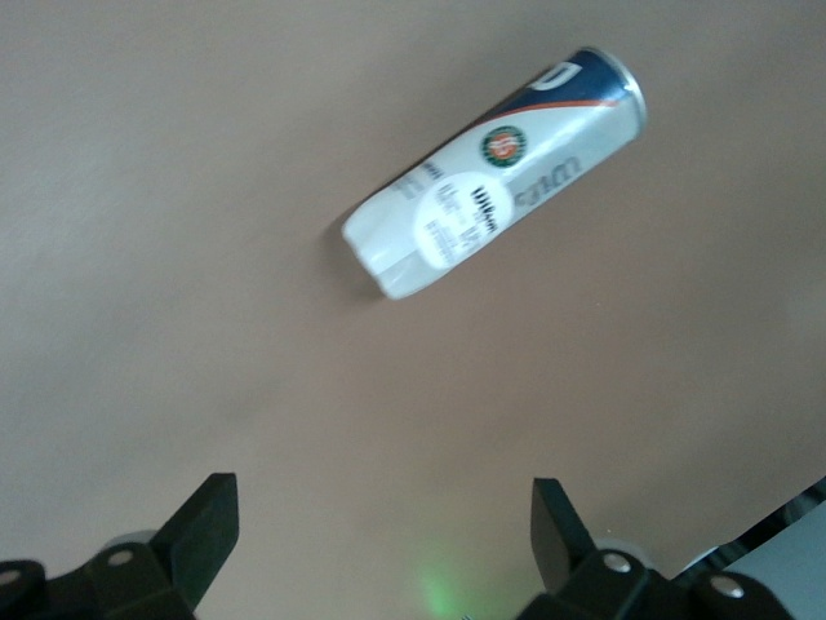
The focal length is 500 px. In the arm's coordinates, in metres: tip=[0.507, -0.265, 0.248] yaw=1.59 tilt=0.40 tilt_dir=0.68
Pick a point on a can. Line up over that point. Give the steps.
Can: pixel (574, 115)
Where the gripper would land: (320, 273)
Error right in the picture ≈ 0.166 m
Error up in the picture ≈ 0.113 m
Picture right, in the arm's axes = (cos(yaw), sin(yaw)) = (cos(1.59), sin(1.59)) = (-0.019, 1.000)
Picture up, in the arm's axes = (-sin(yaw), cos(yaw)) = (-1.000, -0.019)
Move = error right × picture right + error up × picture up = 0.166 × (-0.019, 1.000) + 0.113 × (-1.000, -0.019) = (-0.116, 0.164) m
New position = tip + move = (0.507, -0.265) + (-0.116, 0.164) = (0.391, -0.101) m
Distance to move = √((-0.116)² + 0.164²) = 0.201 m
Lined up before the move (within 0.02 m)? 0.201 ≥ 0.02, so no
